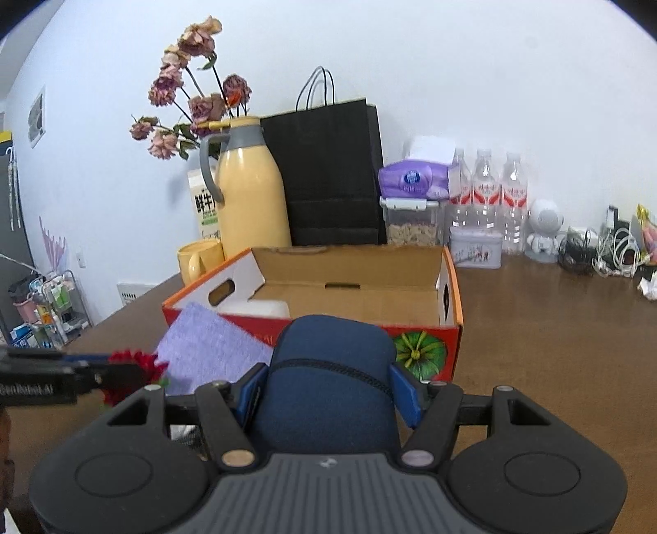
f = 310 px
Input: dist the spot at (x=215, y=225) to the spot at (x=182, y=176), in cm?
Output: 34.0 centimetres
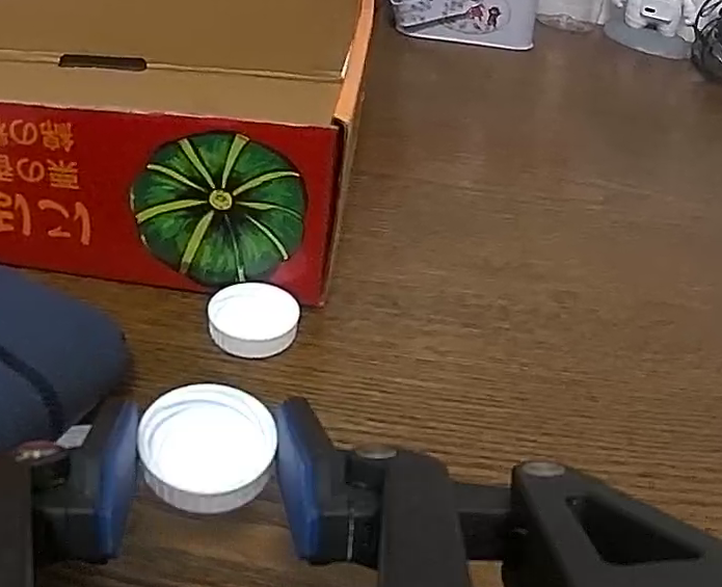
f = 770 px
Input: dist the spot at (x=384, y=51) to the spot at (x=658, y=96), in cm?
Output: 20.0 centimetres
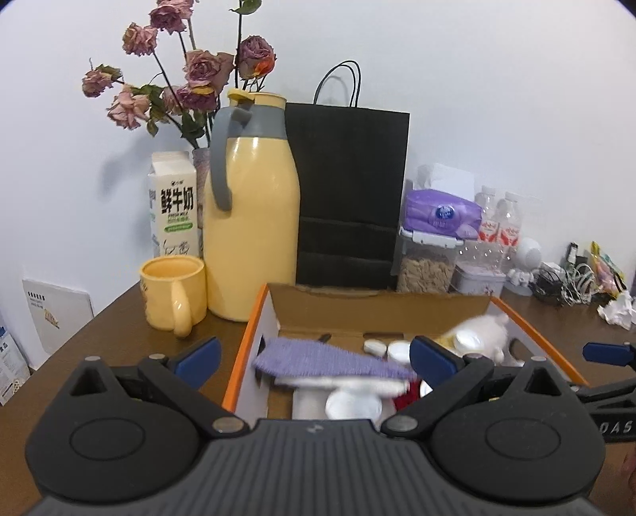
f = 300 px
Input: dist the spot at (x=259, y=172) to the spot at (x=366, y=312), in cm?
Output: 22.5 centimetres
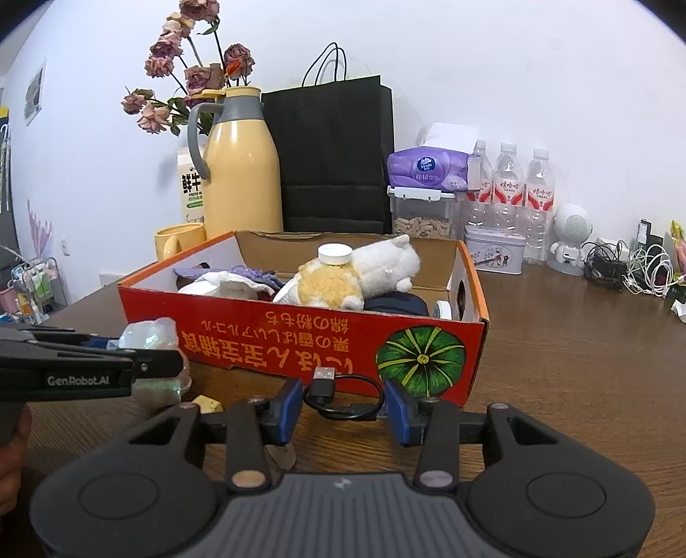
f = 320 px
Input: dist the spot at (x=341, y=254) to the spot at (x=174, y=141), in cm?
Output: 79.9 centimetres
